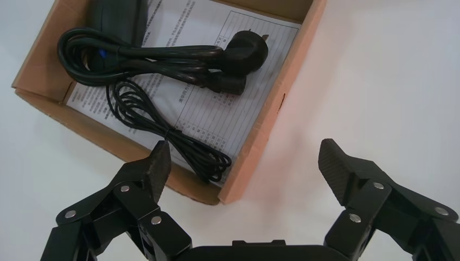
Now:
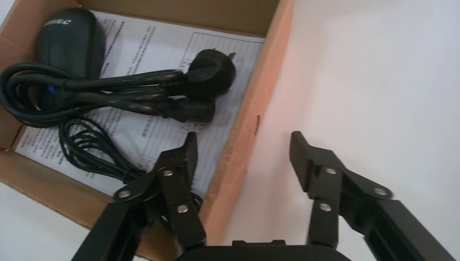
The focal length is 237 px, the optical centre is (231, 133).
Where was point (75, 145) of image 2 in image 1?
[124, 103]
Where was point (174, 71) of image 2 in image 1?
[216, 48]
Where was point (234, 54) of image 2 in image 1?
[267, 36]
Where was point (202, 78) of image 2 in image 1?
[239, 56]
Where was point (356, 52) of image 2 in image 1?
[375, 44]
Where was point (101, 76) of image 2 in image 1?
[143, 44]
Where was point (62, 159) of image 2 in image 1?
[108, 114]
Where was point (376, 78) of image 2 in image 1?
[389, 70]
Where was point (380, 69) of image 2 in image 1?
[394, 62]
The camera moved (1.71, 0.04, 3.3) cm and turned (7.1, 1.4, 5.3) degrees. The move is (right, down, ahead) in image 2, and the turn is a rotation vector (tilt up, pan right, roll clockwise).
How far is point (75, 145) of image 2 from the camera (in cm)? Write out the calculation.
Same point in image 1: (124, 103)
Lens distortion: small
Corrected for the turn = (124, 103) rotated by (-7.1, -1.4, -5.3) degrees = (117, 143)
Parallax in x = 117 - 75 = 42 px
Pixels from centre = 117 - 231 = -114 px
Depth = (focal length * move right - pixels from centre * move ahead) / parallax = (237 * 1.71 - (-114) * 3.3) / 42 = (405.27 - (-376.2)) / 42 = 781.47 / 42 = 18.6 cm
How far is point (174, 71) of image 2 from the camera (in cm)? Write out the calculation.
Same point in image 1: (216, 48)
Lens distortion: small
Corrected for the turn = (216, 48) rotated by (-7.1, -1.4, -5.3) degrees = (205, 82)
Parallax in x = 205 - 174 = 31 px
Pixels from centre = 205 - 231 = -26 px
Depth = (focal length * move right - pixels from centre * move ahead) / parallax = (237 * 1.71 - (-26) * 3.3) / 31 = (405.27 - (-85.8)) / 31 = 491.07 / 31 = 15.8 cm
